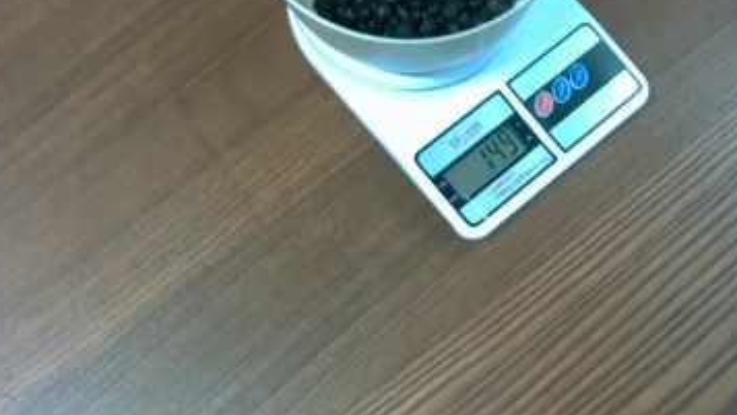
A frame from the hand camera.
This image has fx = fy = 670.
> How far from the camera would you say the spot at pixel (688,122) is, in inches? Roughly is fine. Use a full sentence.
Measured from the camera, the spot at pixel (688,122) is 16in away.
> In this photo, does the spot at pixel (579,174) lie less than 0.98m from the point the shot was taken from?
Yes.
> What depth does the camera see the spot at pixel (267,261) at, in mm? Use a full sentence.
In this image, the depth of the spot at pixel (267,261) is roughly 407mm.
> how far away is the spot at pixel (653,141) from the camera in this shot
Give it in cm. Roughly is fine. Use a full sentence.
Along the camera's viewing axis, the spot at pixel (653,141) is 40cm out.
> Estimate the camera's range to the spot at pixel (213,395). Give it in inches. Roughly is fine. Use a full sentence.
Measured from the camera, the spot at pixel (213,395) is 15in away.
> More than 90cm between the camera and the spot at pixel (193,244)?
No.
